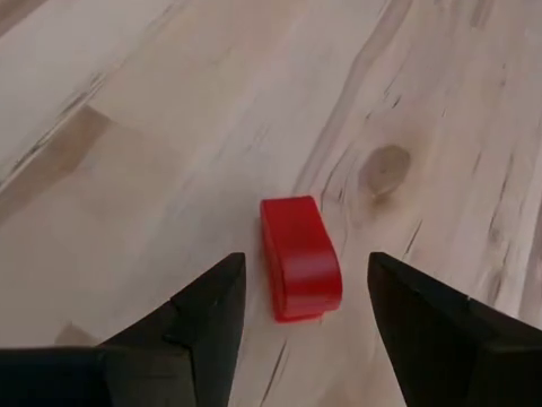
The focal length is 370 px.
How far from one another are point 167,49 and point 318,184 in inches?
3.28

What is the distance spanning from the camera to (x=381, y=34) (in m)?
0.17

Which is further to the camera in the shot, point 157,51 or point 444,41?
point 444,41

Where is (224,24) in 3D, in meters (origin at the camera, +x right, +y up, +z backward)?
(-0.020, 0.078, -0.160)

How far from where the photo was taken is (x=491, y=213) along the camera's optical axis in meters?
0.15

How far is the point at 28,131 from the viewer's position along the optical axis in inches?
5.04

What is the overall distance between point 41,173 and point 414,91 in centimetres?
15.3

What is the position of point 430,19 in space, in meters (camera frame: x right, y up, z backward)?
(0.081, 0.093, -0.183)

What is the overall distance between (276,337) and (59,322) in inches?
2.54

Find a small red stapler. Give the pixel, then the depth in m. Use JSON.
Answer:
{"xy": [299, 257], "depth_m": 0.103}

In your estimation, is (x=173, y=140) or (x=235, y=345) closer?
(x=235, y=345)

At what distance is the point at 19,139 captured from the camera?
12.6 cm

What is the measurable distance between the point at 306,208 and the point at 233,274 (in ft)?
0.12

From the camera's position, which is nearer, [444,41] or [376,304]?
[376,304]

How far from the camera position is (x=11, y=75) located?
0.443ft

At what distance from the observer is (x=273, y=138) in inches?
5.61

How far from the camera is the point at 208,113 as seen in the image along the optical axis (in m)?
0.14

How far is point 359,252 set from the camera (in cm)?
13.1
